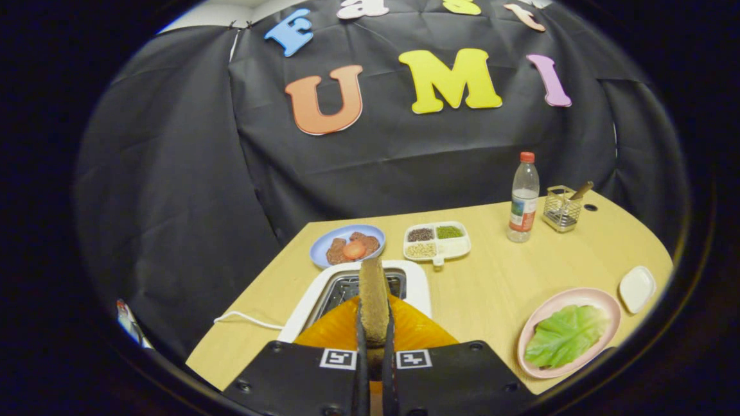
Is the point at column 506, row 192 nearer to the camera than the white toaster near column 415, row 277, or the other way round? white toaster near column 415, row 277
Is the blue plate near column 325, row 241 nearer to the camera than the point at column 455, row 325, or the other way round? point at column 455, row 325
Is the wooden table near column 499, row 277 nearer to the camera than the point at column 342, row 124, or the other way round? wooden table near column 499, row 277
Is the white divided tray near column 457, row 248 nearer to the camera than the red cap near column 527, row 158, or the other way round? red cap
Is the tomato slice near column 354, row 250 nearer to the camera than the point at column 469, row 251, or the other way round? point at column 469, row 251
